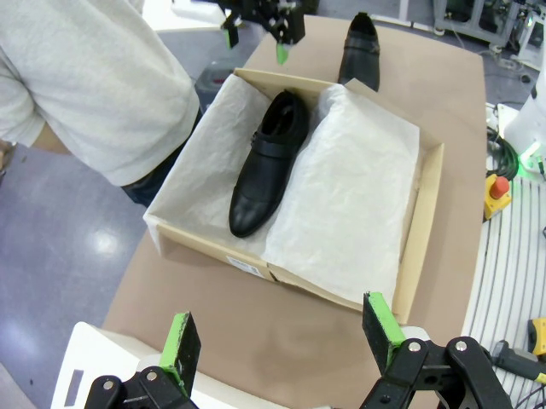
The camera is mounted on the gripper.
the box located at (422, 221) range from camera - 47.0 cm.
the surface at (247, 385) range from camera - 43.6 cm.
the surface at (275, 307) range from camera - 48.3 cm.
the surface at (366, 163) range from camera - 47.6 cm.
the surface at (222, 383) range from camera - 43.8 cm.
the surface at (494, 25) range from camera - 162.9 cm.
